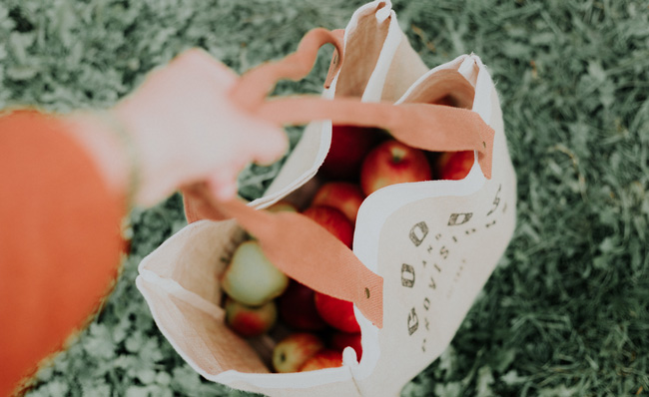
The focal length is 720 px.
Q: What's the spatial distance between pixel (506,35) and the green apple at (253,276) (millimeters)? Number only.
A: 529
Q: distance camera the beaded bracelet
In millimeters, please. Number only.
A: 452
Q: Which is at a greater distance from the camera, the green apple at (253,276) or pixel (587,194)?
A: pixel (587,194)
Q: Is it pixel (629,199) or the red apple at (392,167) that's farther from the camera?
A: pixel (629,199)
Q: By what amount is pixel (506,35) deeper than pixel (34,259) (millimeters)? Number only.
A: 580
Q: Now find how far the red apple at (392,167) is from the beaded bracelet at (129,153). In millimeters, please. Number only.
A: 362
